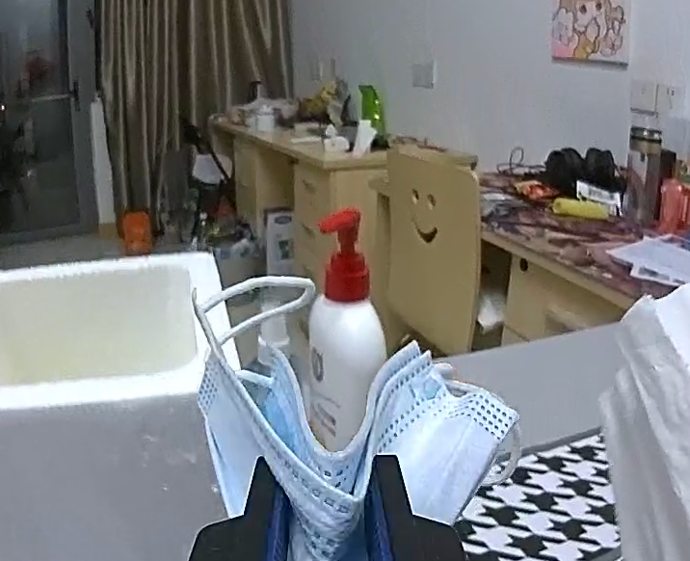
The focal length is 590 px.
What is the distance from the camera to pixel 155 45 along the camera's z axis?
3363mm

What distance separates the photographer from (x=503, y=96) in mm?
1879

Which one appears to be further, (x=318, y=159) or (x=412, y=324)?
(x=318, y=159)

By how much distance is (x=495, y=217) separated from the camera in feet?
3.890

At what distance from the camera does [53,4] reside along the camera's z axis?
3171 mm

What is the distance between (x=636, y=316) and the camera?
203 mm

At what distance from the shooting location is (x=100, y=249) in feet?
10.997

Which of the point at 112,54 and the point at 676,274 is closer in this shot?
the point at 676,274

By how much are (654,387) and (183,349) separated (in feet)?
0.965

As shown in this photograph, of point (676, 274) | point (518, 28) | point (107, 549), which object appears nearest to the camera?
point (107, 549)

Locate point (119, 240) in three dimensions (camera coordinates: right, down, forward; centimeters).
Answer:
(-140.5, -26.3, 353.7)

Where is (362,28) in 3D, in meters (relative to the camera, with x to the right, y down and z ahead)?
(0.093, -1.236, 2.730)

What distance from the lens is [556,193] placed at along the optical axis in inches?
54.85

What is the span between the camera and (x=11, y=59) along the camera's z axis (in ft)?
10.395

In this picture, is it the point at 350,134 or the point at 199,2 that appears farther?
the point at 199,2

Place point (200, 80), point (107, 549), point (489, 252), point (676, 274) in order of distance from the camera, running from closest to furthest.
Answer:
point (107, 549)
point (676, 274)
point (489, 252)
point (200, 80)

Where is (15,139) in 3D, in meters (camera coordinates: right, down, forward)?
(-2.105, -0.944, 3.339)

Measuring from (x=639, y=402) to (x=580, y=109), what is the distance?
1.577 m

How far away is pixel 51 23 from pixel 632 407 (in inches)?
156.58

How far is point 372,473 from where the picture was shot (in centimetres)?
11.4

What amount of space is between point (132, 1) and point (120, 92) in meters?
0.588

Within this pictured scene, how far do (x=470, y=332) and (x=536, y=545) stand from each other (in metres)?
0.875

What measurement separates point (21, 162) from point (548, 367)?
3737 millimetres
